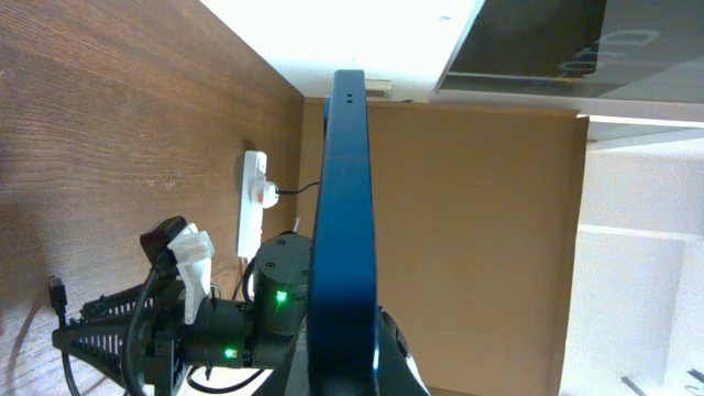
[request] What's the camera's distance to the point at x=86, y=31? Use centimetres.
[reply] Roughly 31.7 centimetres
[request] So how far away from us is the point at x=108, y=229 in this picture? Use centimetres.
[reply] Roughly 36.2 centimetres
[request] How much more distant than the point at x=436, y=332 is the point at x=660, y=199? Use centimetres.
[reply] Roughly 123.4 centimetres
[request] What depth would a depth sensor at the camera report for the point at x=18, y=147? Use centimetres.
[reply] Roughly 26.9 centimetres
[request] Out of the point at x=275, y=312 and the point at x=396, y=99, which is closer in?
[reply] The point at x=275, y=312
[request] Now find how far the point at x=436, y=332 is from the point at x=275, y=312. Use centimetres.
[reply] Roughly 86.8 centimetres
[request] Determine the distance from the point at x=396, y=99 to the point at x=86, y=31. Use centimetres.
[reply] Roughly 78.7 centimetres
